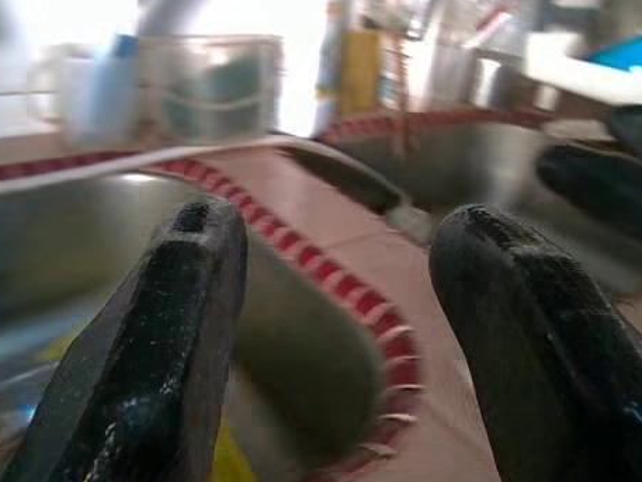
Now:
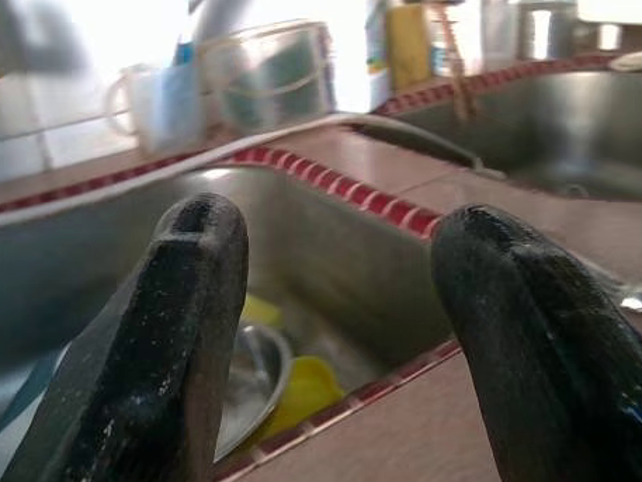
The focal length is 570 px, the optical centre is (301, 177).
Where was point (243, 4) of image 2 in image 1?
[198, 6]
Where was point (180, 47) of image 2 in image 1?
[120, 37]
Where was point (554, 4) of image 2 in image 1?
[504, 56]
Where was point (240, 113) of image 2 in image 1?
[177, 121]
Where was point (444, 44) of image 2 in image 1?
[394, 76]
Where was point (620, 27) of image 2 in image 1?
[558, 91]
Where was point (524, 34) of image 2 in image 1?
[471, 80]
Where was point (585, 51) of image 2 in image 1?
[523, 106]
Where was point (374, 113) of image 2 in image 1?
[314, 139]
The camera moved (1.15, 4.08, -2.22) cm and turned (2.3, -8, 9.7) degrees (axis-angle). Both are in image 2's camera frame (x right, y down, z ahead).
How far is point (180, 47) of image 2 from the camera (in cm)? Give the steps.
Same point in image 1: (120, 37)
Lens distortion: small
Without the rotation = (120, 37) rotated by (-2.3, 8, -9.7) degrees = (187, 90)
Disparity in y = 90 - 47 = 43 px
Pixels from centre = 90 - 177 = -87 px
Depth = (focal length × move down - pixels from centre × move ahead) / disparity = (570 × 4.08 - (-87) × (-2.22)) / 43 = (2325.6 - 193.14) / 43 = 2132.46 / 43 = 49.6 cm
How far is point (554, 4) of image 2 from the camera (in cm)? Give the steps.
Same point in image 1: (504, 56)
Lens distortion: small
Without the rotation = (504, 56) rotated by (-2.3, 8, -9.7) degrees = (573, 32)
Disparity in y = 32 - 4 = 28 px
Pixels from centre = 32 - 177 = -145 px
Depth = (focal length × move down - pixels from centre × move ahead) / disparity = (570 × 4.08 - (-145) × (-2.22)) / 28 = (2325.6 - 321.9) / 28 = 2003.7 / 28 = 71.6 cm
